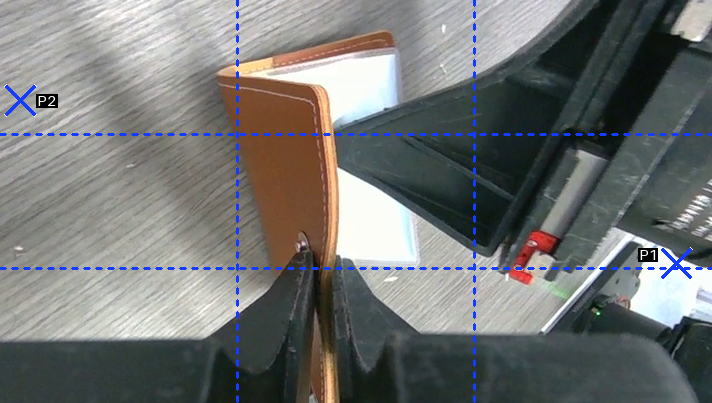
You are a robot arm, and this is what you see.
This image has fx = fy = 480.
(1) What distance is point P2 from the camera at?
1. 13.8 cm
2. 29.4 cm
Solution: 1. 13.8 cm
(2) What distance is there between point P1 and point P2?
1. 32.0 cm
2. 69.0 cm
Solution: 2. 69.0 cm
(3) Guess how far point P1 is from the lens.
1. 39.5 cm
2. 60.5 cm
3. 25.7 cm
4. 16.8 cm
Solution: 2. 60.5 cm
